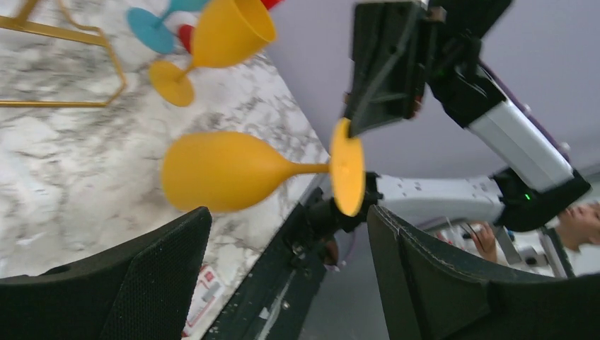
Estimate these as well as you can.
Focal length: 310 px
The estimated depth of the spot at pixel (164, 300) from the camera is 3.9 inches.
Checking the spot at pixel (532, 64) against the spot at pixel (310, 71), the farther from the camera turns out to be the spot at pixel (310, 71).
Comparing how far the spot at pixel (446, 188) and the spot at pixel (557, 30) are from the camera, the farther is the spot at pixel (557, 30).
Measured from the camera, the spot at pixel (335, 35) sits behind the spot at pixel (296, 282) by 9.0 inches.
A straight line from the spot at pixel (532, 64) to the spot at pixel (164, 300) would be 30.3 inches long.
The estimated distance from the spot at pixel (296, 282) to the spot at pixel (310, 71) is 20.3 inches.
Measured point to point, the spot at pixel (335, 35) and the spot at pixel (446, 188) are 17.4 inches apart.
